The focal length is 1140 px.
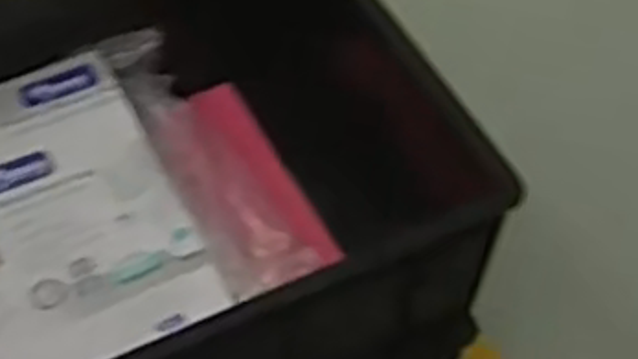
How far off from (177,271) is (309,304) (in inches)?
4.51

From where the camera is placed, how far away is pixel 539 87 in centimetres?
237.3

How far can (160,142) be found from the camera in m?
1.073

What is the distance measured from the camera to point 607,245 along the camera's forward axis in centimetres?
230.9

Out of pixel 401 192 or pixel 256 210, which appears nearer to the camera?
pixel 256 210

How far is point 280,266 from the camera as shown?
102.7 centimetres

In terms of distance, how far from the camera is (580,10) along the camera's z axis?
2.169m

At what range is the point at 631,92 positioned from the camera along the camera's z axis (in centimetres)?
218.2

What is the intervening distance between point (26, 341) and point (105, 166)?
17.9cm

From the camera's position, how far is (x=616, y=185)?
230.5 centimetres

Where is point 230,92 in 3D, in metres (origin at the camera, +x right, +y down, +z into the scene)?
(-0.099, -0.097, 1.283)

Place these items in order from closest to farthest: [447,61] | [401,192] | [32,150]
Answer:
1. [32,150]
2. [401,192]
3. [447,61]

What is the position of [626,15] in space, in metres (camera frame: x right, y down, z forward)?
(0.548, -0.294, 2.102)

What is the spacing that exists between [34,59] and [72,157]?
136 millimetres

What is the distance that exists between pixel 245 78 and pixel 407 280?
436mm

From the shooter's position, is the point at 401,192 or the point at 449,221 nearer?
the point at 449,221

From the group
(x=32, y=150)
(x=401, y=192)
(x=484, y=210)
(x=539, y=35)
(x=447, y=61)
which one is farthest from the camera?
(x=447, y=61)

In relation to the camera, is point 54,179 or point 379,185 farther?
point 379,185

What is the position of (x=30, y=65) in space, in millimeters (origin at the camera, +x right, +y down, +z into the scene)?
(-286, -113, 1114)

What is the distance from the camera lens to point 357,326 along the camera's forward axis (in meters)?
1.013

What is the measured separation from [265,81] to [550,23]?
1055 mm

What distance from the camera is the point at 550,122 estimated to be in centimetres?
234.3

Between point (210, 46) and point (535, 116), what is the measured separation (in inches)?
46.74
